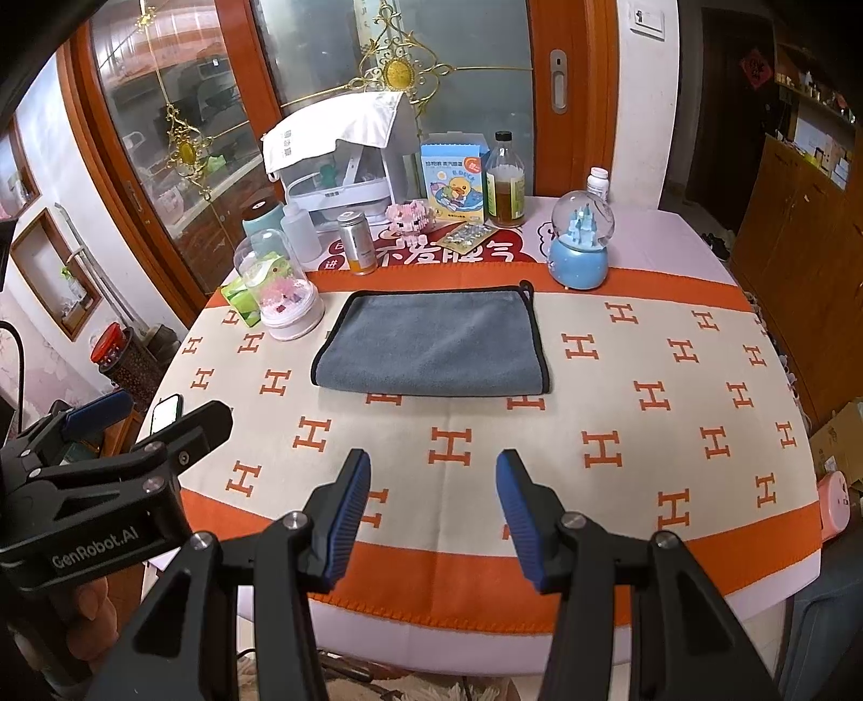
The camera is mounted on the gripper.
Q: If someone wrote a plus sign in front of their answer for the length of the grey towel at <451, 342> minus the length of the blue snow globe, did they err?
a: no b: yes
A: a
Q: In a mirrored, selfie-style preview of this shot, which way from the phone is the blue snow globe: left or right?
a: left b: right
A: a
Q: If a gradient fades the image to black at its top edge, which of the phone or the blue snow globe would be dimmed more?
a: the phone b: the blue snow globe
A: b
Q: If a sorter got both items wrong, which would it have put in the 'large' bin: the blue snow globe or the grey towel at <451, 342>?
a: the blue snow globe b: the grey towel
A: a
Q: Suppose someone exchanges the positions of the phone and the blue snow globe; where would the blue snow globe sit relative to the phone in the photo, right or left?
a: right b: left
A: b
